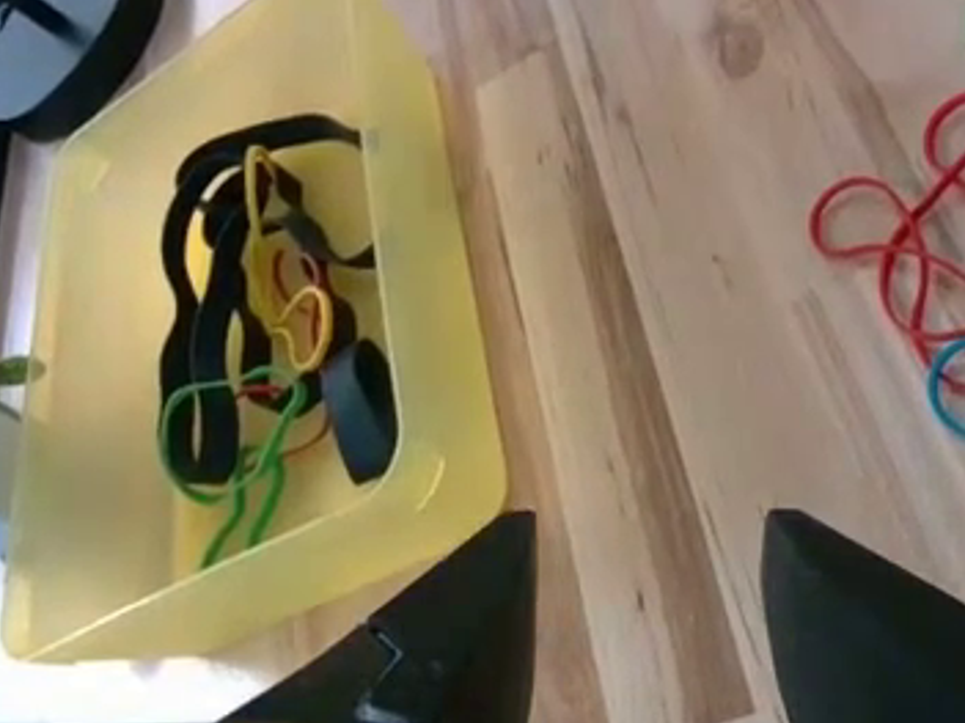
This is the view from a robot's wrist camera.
Q1. does the translucent yellow bin seen at column 100, row 531 fall within 20 cm of gripper tips
A) No B) Yes
A1. A

